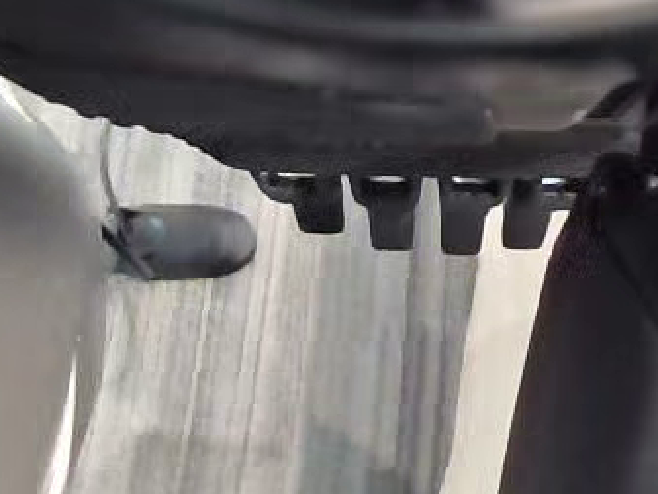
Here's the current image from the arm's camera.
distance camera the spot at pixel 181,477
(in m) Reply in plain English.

0.561 meters or so.

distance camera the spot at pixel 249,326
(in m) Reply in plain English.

0.582 meters or so.

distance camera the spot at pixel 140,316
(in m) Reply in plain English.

0.570 meters or so.

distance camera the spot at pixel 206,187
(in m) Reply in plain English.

0.590 meters or so.

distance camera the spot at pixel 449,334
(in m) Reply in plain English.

0.605 meters or so.

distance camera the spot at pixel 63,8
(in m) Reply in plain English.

0.059 meters or so.

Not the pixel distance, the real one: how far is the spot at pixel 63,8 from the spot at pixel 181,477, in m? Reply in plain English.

Approximately 0.565 meters.

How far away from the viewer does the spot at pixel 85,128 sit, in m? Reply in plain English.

About 0.590 meters from the camera.

